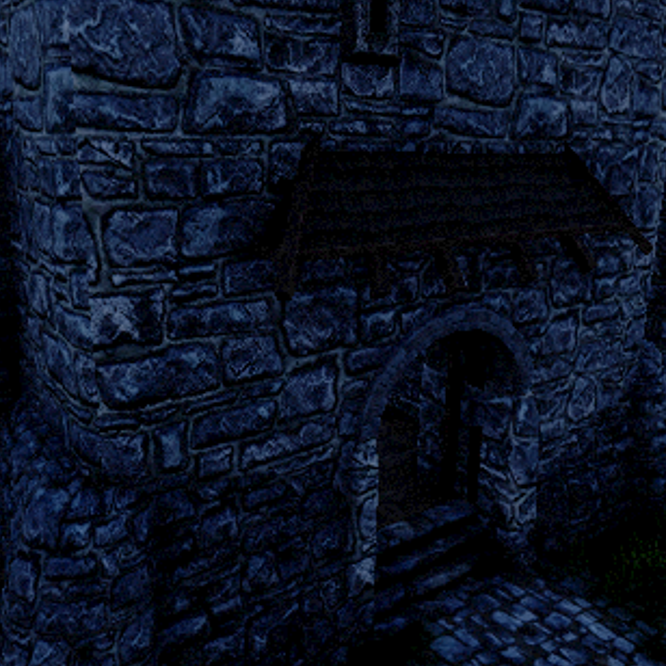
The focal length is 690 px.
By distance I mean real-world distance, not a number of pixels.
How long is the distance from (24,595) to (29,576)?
8.0 inches

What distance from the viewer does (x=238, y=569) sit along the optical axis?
7.98 meters

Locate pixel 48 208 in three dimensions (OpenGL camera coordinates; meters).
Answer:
(-2.89, 1.26, -6.98)

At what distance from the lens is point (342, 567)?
9.02 meters

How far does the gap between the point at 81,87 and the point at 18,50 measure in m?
1.58

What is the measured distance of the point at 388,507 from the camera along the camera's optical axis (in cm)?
1172

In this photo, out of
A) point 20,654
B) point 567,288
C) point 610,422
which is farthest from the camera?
point 610,422

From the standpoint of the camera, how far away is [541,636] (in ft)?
31.1

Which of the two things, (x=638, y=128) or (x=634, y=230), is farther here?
(x=638, y=128)

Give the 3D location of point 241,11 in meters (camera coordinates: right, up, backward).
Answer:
(-0.90, 3.15, -6.76)

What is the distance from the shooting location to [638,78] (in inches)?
419

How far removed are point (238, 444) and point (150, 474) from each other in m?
1.06

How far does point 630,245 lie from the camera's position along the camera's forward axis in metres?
11.5

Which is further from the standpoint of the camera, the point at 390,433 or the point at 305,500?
the point at 390,433

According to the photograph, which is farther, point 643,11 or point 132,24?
point 643,11

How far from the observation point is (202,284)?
716cm

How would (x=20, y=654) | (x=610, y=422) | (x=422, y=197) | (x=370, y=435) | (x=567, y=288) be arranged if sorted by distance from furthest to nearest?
(x=610, y=422) → (x=567, y=288) → (x=370, y=435) → (x=422, y=197) → (x=20, y=654)

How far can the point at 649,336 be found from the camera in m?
16.9

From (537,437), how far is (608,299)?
266 cm

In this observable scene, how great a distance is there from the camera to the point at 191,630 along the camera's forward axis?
24.9 ft

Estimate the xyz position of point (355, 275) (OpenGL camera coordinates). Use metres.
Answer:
(0.27, 0.69, -8.30)

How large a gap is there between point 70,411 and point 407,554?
574 cm

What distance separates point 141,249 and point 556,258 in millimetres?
6440
